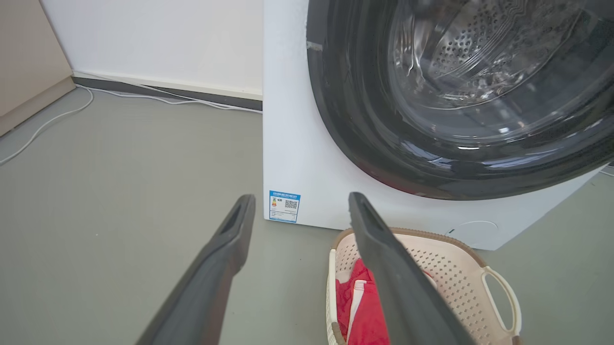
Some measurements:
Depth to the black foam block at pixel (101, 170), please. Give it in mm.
Not in frame
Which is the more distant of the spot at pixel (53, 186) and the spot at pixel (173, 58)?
spot at pixel (173, 58)
